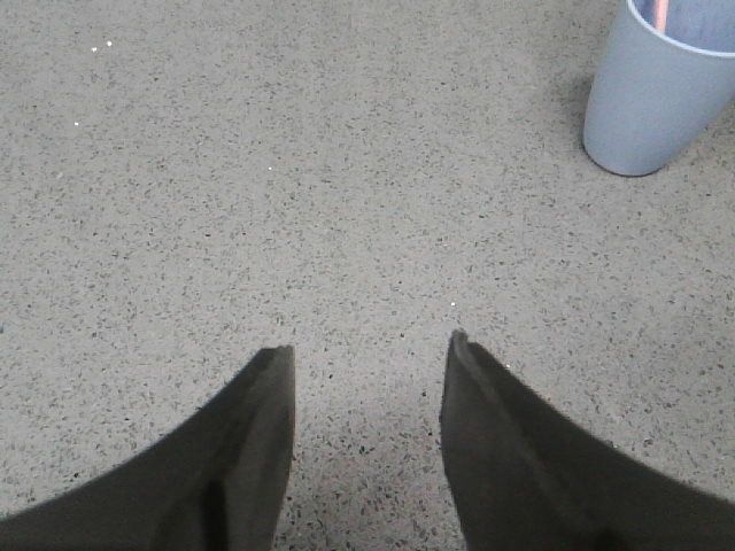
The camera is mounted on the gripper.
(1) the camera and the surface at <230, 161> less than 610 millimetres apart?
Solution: yes
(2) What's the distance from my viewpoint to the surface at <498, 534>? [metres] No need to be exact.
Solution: About 0.08 metres from the camera.
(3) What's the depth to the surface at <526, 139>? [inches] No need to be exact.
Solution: I'd say 15 inches.
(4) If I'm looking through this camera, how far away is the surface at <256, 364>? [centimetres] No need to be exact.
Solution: That's 11 centimetres.
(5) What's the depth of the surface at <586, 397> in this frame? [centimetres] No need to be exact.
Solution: Around 29 centimetres.
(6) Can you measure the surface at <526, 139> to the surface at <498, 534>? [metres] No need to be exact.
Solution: approx 0.33 metres
